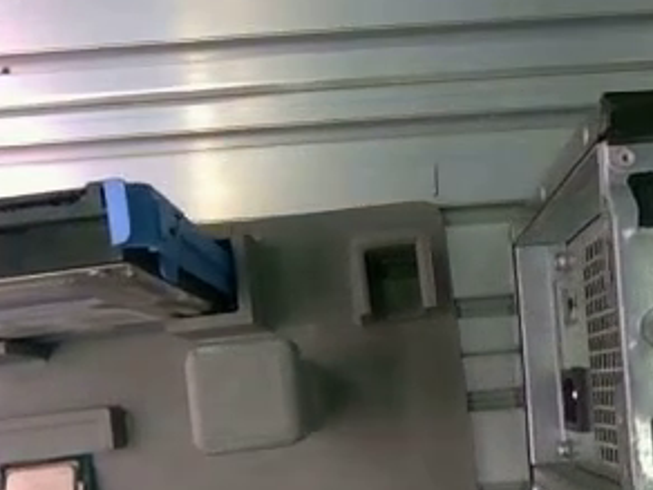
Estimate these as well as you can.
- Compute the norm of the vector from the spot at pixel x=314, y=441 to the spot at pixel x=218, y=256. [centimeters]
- Approximately 9.3 cm
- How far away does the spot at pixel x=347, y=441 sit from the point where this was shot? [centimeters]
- Approximately 36.4 cm
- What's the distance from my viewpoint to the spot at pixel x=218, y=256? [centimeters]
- Approximately 32.5 cm
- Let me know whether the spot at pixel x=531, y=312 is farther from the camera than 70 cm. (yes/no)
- No
